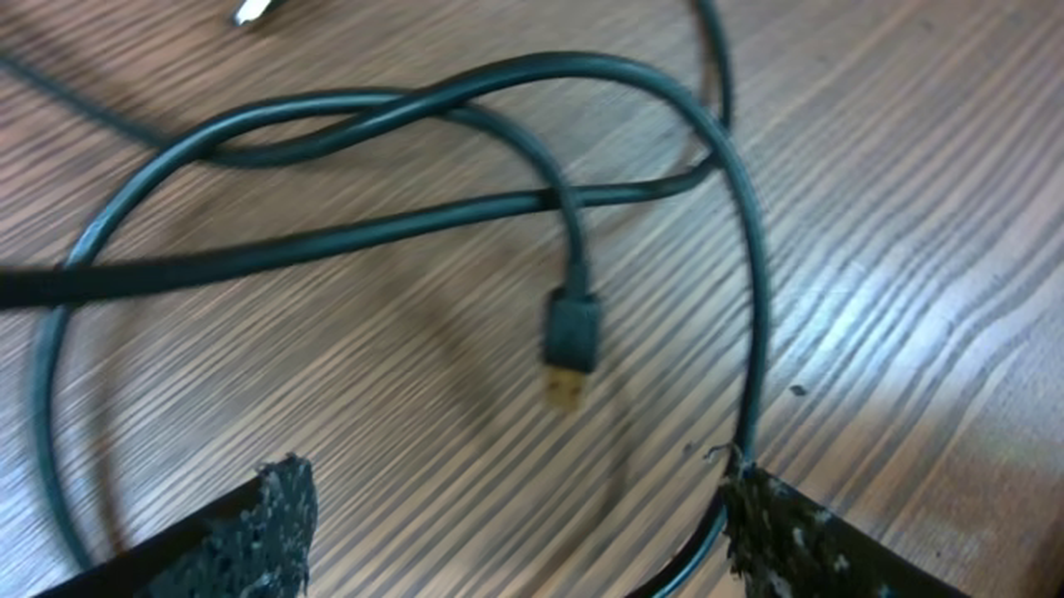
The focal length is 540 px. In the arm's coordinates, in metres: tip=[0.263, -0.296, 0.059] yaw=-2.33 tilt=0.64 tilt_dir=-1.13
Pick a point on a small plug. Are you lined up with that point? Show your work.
Small plug: at (574, 314)
Going straight down, the gripper lands at: (468, 441)
Offset right in the picture ~ 0.032 m
Offset up in the picture ~ 0.039 m
Picture right, in the arm's axes = (cos(yaw), sin(yaw)) = (cos(-2.33), sin(-2.33)) = (-0.688, -0.725)
Picture up, in the arm's axes = (-sin(yaw), cos(yaw)) = (0.725, -0.688)
Move = offset right * picture right + offset up * picture up = 0.032 * (-0.688, -0.725) + 0.039 * (0.725, -0.688) = (0.006, -0.050) m
Target = tip + move = (0.263, -0.296) + (0.006, -0.050) = (0.269, -0.346) m
Length of the move = sqrt(0.006**2 + (-0.050)**2) = 0.050 m
Lined up (within 0.02 m)? 0.050 >= 0.02, so no
